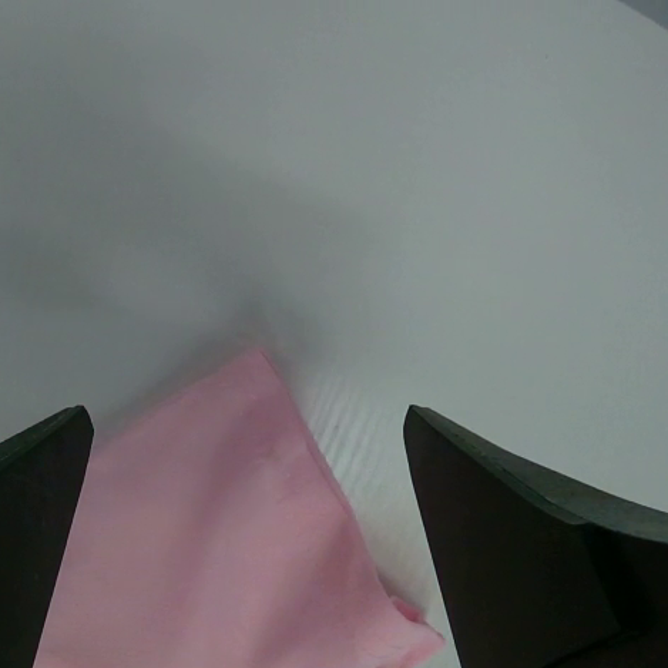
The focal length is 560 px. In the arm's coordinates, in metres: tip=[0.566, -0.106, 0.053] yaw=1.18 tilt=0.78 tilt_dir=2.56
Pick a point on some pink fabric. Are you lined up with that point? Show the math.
Pink fabric: at (218, 566)
Where the gripper would land if it went straight down: (227, 389)
Offset right in the picture: about -0.004 m
Offset up in the picture: about -0.061 m
Picture right, in the arm's axes = (cos(yaw), sin(yaw)) = (cos(1.18), sin(1.18)) = (0.381, 0.925)
Picture up, in the arm's axes = (-sin(yaw), cos(yaw)) = (-0.925, 0.381)
Move = offset right * picture right + offset up * picture up = -0.004 * (0.381, 0.925) + (-0.061) * (-0.925, 0.381) = (0.055, -0.027) m
Target = tip + move = (0.566, -0.106) + (0.055, -0.027) = (0.621, -0.133) m
Distance to move = sqrt(0.055^2 + (-0.027)^2) = 0.061 m
Lined up (within 0.02 m)? 0.061 >= 0.02, so no
